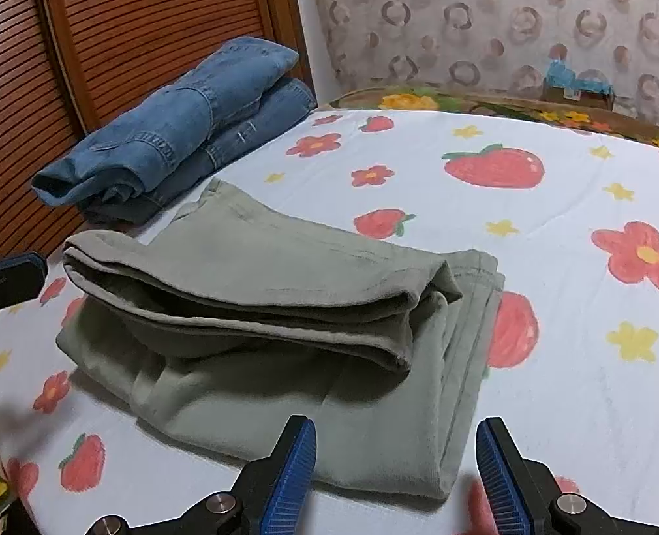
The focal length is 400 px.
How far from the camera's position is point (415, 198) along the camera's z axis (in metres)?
0.27

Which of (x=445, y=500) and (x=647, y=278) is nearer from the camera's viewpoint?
(x=445, y=500)

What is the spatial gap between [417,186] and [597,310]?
0.15 meters

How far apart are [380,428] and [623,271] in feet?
0.50

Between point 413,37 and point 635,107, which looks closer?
point 635,107

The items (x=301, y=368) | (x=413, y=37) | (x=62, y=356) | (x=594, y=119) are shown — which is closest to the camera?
(x=301, y=368)

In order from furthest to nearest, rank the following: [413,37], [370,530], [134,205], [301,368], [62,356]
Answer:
[413,37], [134,205], [62,356], [301,368], [370,530]

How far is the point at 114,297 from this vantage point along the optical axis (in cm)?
16.2

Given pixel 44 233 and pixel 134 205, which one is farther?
pixel 44 233

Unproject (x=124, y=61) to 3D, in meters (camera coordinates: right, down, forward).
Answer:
(-0.491, -0.488, 0.802)

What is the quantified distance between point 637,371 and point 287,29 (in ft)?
4.76

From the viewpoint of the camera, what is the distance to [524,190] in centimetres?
25.0

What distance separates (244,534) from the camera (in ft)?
0.23

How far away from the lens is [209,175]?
381 millimetres

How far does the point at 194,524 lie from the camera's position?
0.07 metres

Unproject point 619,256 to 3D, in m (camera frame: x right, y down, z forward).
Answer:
(0.153, -0.011, 0.186)

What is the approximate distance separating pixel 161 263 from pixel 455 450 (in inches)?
5.42

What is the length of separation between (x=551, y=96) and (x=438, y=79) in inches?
20.99

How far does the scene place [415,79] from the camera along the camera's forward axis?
1.85 meters

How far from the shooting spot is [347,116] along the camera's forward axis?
1.400ft

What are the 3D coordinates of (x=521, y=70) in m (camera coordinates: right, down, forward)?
(0.785, -0.894, 1.551)

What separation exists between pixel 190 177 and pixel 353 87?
6.322ft

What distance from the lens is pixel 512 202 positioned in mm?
242
